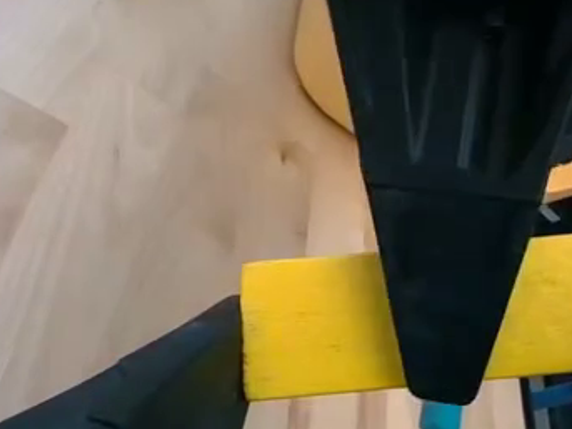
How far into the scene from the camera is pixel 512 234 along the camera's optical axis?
7.8 centimetres

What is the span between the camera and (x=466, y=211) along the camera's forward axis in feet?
0.262

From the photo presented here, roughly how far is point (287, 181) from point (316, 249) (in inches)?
1.82

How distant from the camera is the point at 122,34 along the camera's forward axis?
30.7 cm

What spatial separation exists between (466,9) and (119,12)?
273 mm

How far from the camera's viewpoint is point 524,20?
7.3cm

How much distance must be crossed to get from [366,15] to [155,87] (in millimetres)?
242

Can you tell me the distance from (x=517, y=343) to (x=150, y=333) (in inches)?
7.33

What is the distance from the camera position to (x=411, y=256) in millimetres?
83

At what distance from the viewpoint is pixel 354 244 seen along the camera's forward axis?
356mm

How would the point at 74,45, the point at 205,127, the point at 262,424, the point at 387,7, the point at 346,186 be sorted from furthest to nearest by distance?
the point at 346,186, the point at 205,127, the point at 74,45, the point at 262,424, the point at 387,7

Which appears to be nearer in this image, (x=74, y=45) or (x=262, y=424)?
(x=262, y=424)

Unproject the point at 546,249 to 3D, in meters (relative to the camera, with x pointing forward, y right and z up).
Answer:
(0.090, 0.046, -0.006)

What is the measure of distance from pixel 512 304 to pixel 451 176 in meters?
0.027

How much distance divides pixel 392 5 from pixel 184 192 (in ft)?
0.722

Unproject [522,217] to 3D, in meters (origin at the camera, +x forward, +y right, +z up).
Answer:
(0.078, 0.036, 0.000)

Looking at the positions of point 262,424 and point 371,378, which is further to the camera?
point 262,424

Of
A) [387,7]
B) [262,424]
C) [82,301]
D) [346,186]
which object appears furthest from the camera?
[346,186]

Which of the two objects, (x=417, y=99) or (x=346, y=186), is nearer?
(x=417, y=99)

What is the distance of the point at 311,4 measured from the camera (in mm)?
401

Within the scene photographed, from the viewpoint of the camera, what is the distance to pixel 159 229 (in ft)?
0.881

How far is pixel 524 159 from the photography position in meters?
0.076

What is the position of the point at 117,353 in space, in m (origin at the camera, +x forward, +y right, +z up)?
(0.232, -0.067, -0.056)
